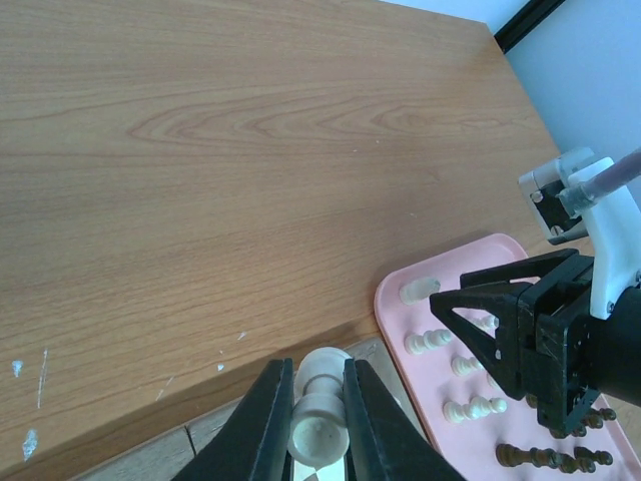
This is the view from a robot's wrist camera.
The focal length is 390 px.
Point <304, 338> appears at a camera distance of 28.3 cm.
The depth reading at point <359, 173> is 37.4 cm.
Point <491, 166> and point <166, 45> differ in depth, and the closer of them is point <166, 45>.
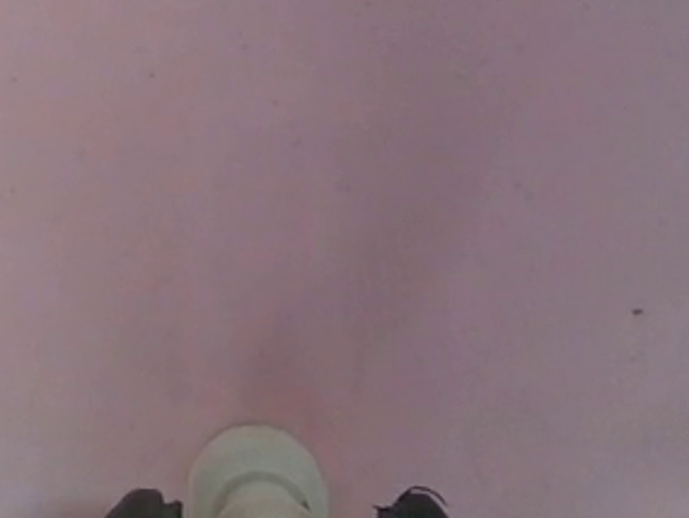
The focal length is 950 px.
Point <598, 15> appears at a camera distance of 11.0 cm.
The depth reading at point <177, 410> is 11.0 cm.
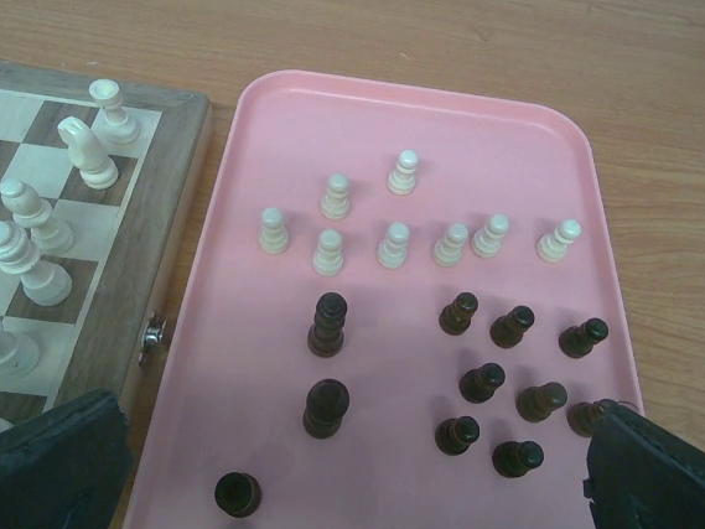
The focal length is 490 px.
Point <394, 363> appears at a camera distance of 23.6 cm.
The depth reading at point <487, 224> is 25.3 cm.
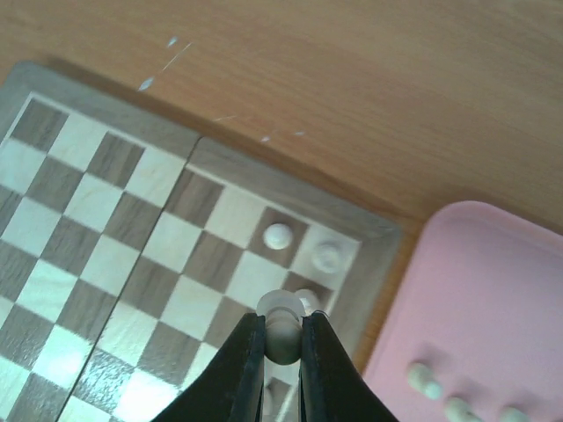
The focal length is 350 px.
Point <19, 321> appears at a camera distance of 21.1 cm.
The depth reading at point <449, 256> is 23.2 cm.
